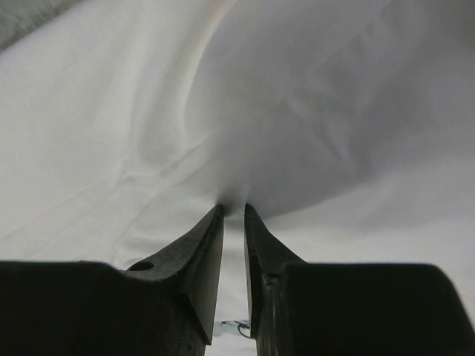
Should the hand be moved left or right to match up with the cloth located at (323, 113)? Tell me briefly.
Right for the cloth.
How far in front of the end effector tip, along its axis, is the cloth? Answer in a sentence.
It's 0.3 in.
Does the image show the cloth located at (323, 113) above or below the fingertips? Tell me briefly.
In the image, the cloth located at (323, 113) is above the fingertips.
